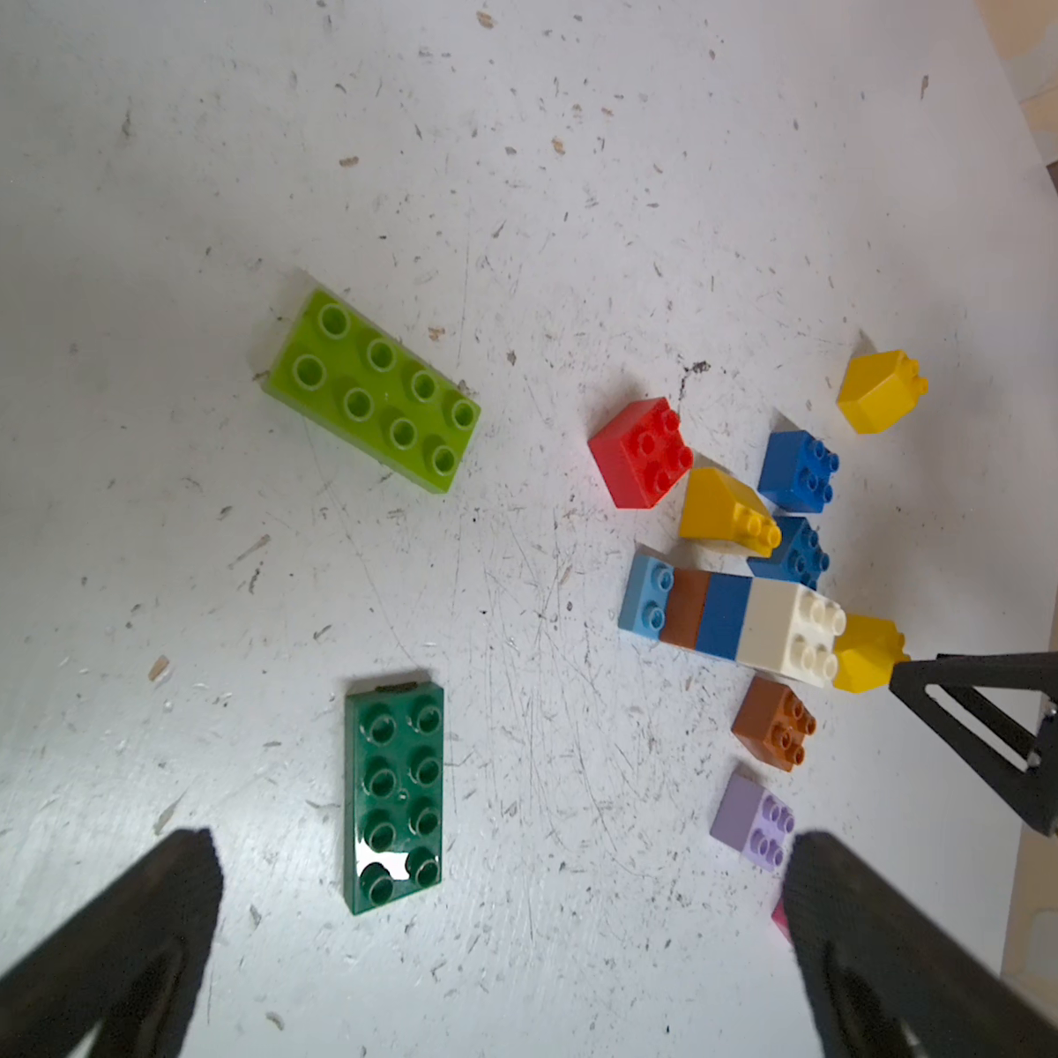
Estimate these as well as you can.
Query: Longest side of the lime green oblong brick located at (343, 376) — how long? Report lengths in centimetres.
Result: 6.3
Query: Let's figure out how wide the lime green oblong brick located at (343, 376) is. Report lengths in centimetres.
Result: 3.3
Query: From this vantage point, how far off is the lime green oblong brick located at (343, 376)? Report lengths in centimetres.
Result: 17.5
